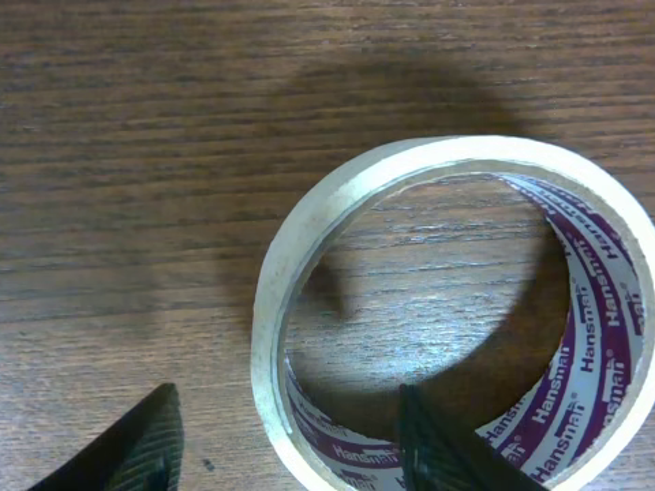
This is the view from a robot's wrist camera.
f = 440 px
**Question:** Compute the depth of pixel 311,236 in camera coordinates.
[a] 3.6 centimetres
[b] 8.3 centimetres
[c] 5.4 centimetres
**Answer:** b

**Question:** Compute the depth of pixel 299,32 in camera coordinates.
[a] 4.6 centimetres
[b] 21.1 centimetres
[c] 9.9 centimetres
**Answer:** c

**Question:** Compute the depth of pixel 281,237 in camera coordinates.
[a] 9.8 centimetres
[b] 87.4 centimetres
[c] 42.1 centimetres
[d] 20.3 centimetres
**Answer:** a

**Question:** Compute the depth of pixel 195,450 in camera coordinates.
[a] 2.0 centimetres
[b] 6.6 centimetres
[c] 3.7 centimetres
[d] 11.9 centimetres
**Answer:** d

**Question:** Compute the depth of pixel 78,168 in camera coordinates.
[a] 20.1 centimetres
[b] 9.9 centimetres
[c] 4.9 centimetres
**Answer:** b

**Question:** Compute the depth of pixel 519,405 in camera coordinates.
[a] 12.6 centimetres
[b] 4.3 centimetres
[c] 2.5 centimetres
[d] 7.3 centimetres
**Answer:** a

